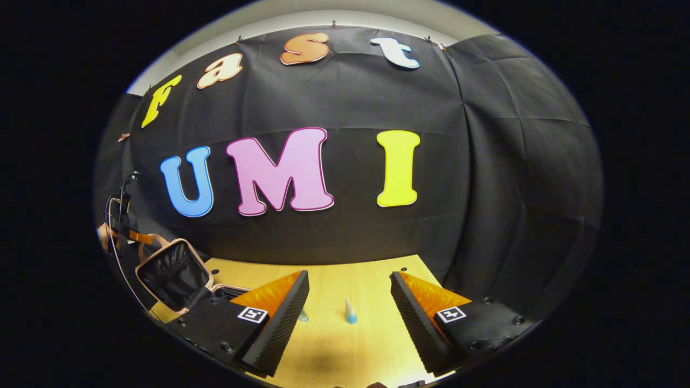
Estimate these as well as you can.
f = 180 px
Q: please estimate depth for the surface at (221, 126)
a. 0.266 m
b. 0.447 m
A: b
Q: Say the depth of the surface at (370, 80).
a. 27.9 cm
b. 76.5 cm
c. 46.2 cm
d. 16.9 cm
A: c
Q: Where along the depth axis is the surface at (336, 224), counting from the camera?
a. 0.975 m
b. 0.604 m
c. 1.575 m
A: b
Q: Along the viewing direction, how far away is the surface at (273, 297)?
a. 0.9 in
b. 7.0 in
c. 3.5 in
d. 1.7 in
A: c
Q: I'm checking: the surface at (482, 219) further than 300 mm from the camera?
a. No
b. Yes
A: b
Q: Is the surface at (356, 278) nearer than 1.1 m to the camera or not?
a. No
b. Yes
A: b
